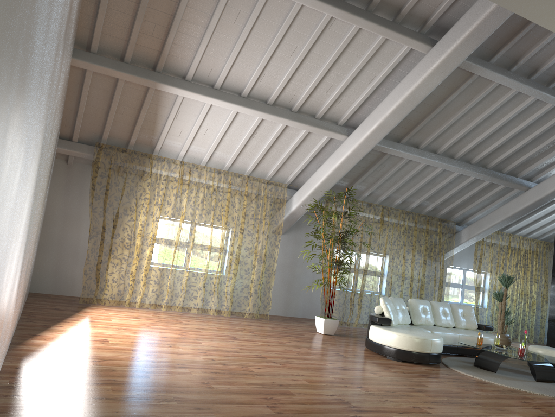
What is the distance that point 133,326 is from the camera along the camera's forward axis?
6162 mm

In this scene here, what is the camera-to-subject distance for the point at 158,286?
14209mm

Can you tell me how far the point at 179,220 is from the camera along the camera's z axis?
14.8 m

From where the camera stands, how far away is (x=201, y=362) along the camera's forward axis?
185 inches

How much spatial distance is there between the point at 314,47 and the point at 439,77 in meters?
1.72

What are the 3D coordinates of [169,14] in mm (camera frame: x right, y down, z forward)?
(-1332, -2392, 5951)

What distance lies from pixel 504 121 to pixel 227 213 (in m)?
14.0

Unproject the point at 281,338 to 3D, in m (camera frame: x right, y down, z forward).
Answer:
(0.05, 1.87, 6.93)

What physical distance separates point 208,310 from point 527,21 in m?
10.6

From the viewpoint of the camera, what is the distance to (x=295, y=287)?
10.1m

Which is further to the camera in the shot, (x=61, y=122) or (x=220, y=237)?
(x=220, y=237)

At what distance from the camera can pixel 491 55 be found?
6844 mm

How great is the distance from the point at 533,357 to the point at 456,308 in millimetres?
2059

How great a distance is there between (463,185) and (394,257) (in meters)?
3.74

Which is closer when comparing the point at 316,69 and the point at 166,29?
the point at 166,29

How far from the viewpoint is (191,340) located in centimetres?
580

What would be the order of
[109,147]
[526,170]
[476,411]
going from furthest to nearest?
[109,147]
[526,170]
[476,411]

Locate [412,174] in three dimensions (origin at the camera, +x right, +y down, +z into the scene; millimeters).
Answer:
(2597, -664, 9268)

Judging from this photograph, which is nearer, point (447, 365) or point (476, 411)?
point (476, 411)

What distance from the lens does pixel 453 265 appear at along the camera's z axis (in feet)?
39.4

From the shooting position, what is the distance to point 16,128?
1535 mm

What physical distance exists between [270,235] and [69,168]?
6601 millimetres

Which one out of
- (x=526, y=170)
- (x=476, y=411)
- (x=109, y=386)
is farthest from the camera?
(x=526, y=170)
